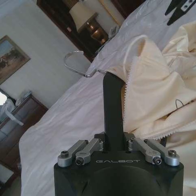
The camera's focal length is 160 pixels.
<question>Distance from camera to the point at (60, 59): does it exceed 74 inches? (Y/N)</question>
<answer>Y</answer>
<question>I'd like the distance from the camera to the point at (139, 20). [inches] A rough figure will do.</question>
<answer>44</answer>
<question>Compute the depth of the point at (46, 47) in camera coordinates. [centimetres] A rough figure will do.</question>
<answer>358</answer>
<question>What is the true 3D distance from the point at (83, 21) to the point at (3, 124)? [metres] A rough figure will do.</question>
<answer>2.12</answer>
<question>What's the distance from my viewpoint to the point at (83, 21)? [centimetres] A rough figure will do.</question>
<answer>246</answer>
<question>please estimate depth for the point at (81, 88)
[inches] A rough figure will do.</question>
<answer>46</answer>
